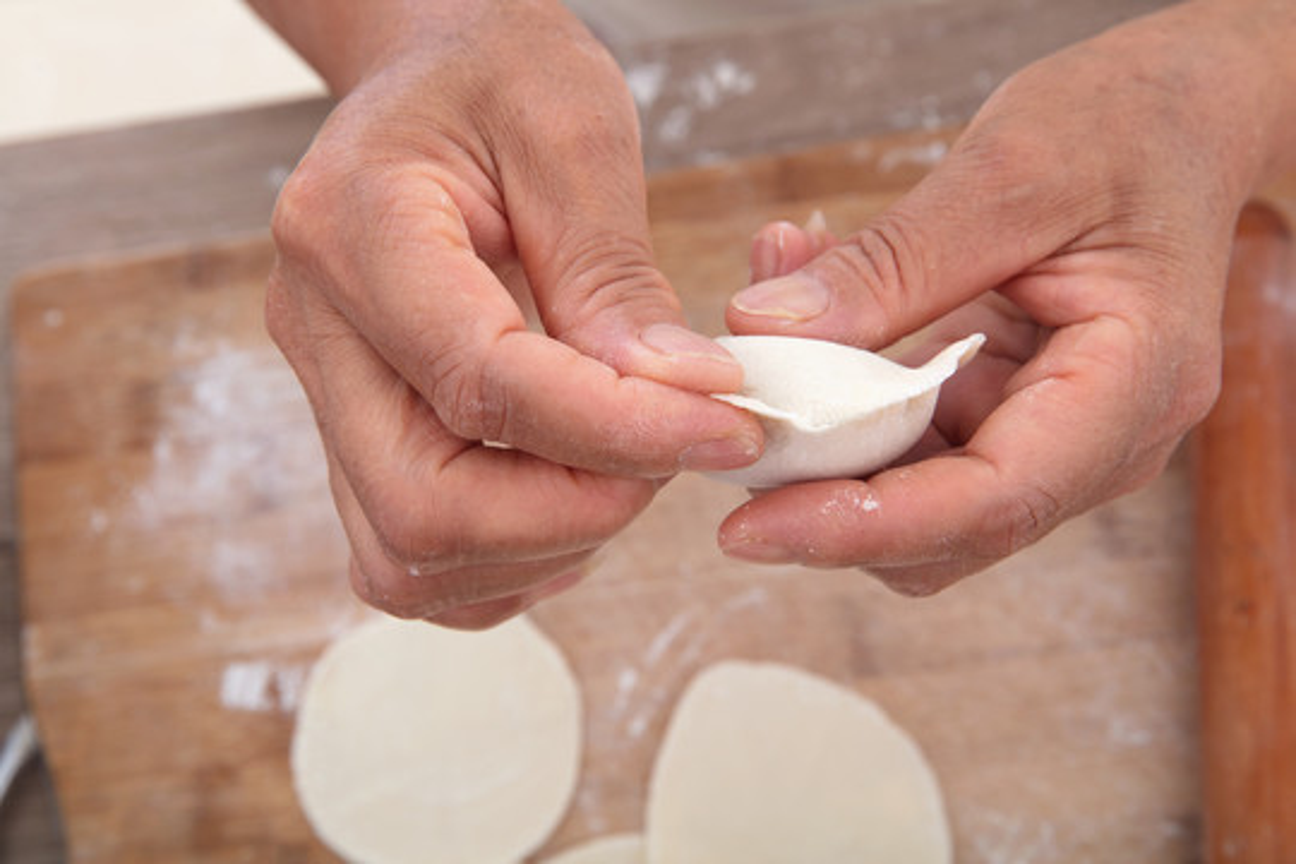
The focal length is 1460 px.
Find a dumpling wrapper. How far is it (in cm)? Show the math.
Position in the image: (831, 406)
Edges: (716, 397), (980, 346)
Apparent size = √((980 − 716)² + (397 − 346)²) = 269 px
Real size ≈ 5.3 cm
Distance = focal length × real size ÷ apparent size = 1460 × 5.3 ÷ 269 = 28.8 cm
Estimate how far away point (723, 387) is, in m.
0.272
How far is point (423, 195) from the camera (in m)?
0.277
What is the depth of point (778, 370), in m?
0.289
